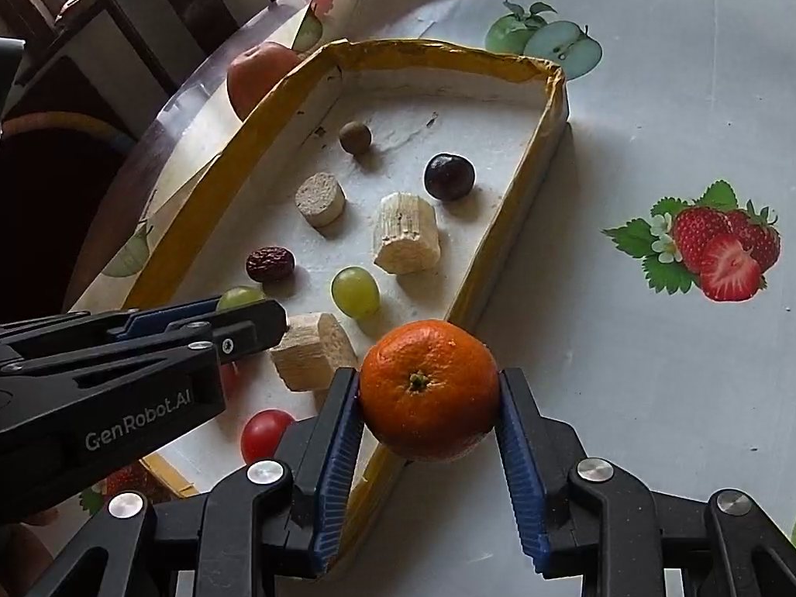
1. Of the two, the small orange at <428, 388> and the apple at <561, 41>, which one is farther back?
apple
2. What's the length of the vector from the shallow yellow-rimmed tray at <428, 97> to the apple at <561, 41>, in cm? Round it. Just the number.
11
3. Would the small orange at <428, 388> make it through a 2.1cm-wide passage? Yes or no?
No
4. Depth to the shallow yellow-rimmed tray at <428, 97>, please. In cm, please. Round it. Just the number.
32
